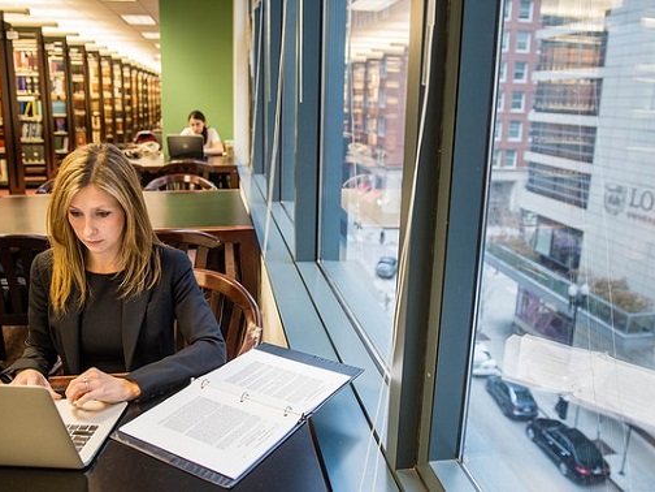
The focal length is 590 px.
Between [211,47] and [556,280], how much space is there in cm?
693

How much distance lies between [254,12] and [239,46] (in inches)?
66.4

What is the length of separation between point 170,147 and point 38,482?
4706 mm

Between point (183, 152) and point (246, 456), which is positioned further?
point (183, 152)

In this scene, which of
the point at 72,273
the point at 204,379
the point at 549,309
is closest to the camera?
the point at 549,309

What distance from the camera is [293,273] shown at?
2401 millimetres

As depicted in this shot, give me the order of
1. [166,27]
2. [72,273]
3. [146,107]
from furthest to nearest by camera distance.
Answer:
[146,107] > [166,27] > [72,273]

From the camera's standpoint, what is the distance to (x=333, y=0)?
236cm

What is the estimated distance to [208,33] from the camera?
7.07 metres

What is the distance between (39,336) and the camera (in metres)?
1.50

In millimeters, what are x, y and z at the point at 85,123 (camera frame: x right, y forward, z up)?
(-4378, 10599, 2218)

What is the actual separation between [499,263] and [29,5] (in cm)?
812

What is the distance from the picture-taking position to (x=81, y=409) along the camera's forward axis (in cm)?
112

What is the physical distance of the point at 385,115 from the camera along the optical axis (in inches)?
75.3

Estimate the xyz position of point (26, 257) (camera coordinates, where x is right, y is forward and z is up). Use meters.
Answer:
(-1.19, 2.31, -0.04)

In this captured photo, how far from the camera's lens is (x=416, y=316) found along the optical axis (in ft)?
3.22

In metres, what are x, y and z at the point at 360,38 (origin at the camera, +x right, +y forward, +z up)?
(0.12, 2.20, 0.77)

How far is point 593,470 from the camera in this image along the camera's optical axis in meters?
0.78

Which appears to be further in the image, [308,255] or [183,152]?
[183,152]

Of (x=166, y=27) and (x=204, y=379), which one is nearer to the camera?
(x=204, y=379)

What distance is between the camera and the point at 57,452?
0.94 meters

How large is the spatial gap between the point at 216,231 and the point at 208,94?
4.86 m

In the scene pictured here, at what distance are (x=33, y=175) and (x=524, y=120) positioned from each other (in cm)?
916
